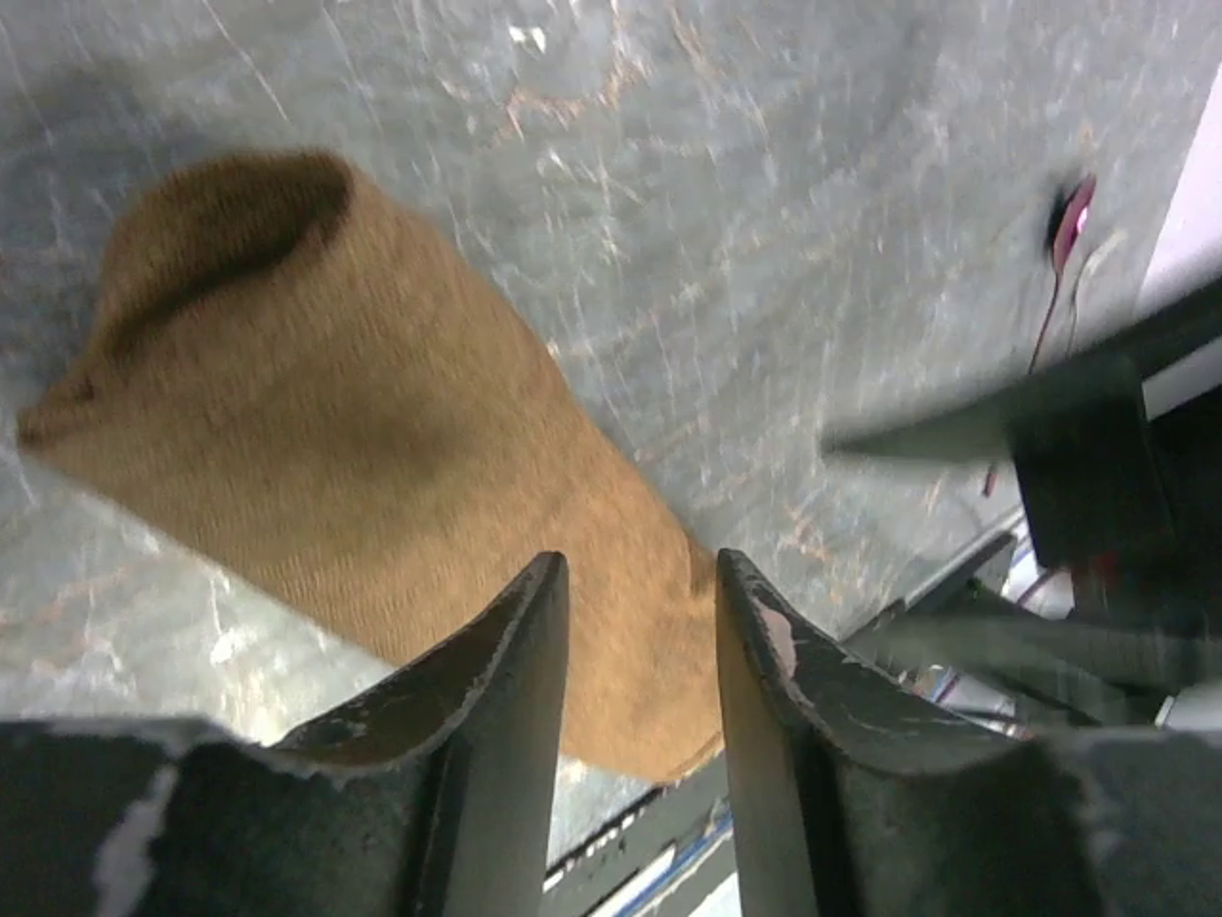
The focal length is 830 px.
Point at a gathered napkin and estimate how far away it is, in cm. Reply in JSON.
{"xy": [312, 402], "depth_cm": 14.4}
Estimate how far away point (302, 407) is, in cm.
14.3
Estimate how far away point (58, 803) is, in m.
0.031
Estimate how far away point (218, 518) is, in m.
0.146
